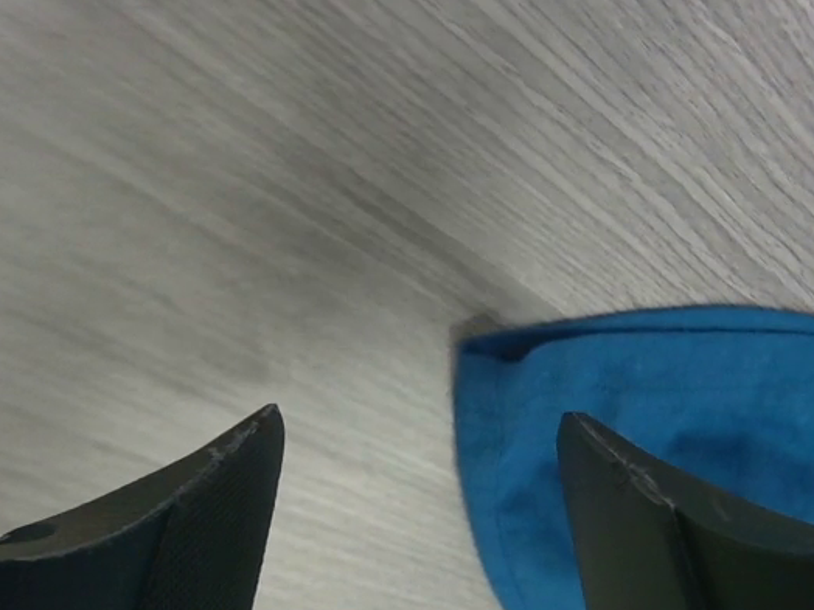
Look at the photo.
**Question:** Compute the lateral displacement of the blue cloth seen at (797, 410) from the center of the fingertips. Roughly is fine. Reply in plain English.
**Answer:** From here, 12 cm right.

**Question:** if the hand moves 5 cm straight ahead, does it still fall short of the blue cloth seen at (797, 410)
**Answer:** no

